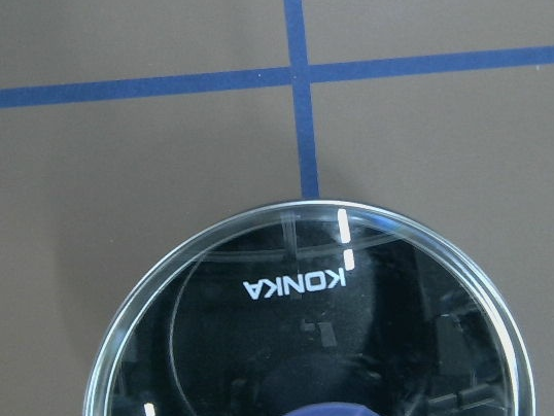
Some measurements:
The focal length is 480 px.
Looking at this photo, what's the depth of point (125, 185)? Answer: Around 10.5 in.
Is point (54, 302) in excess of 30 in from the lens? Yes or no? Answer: no
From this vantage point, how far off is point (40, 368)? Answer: Estimated at 10.7 in.
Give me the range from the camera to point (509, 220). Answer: Estimated at 10.8 in.
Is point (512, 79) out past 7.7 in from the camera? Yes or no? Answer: yes
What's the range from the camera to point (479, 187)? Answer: Approximately 10.7 in.
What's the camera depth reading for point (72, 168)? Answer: It's 10.5 in away.
